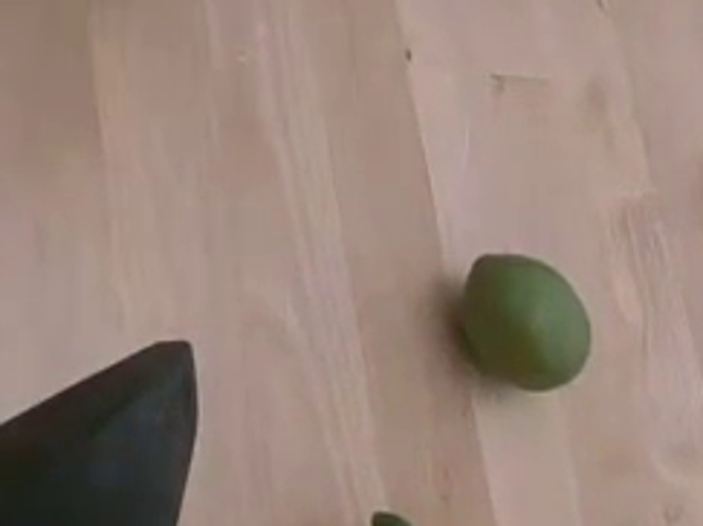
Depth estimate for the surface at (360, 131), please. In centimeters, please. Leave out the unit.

40.2

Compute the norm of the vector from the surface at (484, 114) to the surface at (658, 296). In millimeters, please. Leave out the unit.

127

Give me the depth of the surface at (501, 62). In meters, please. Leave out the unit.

0.451

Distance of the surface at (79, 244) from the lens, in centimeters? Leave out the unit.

33.3

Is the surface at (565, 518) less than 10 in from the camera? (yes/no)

No

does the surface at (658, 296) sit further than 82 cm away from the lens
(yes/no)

No

